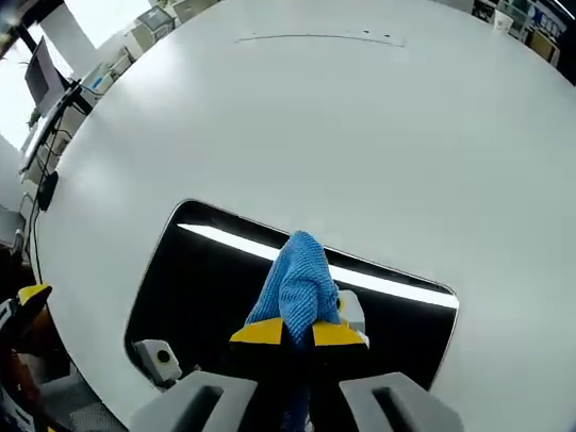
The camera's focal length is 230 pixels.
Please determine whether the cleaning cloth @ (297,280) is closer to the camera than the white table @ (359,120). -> yes
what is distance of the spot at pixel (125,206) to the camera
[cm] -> It's 20.0 centimetres away.
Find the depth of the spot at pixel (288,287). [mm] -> Around 102 millimetres.
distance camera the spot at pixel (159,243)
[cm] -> That's 16.8 centimetres.
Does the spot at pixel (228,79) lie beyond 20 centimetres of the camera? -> yes
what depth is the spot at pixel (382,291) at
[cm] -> It's 12.4 centimetres away.
